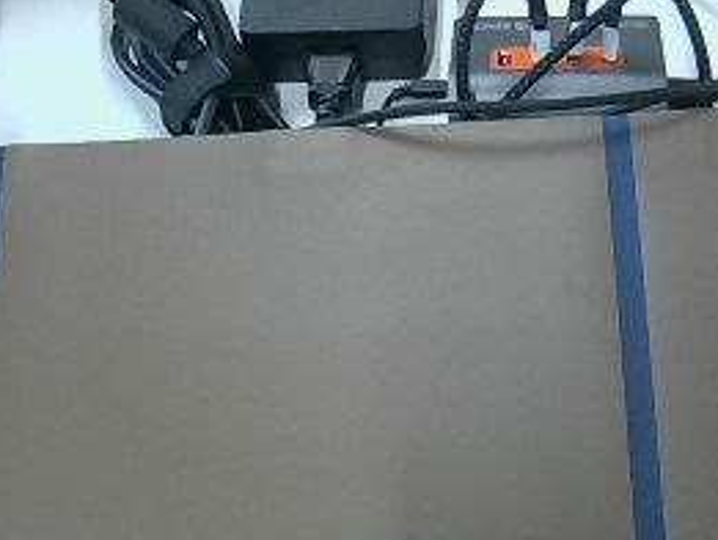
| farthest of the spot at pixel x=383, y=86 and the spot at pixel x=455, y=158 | the spot at pixel x=383, y=86 |
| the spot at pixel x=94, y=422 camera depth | 44.7 cm |
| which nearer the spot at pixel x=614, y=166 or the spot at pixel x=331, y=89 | the spot at pixel x=614, y=166 |
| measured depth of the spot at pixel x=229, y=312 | 46.3 cm |
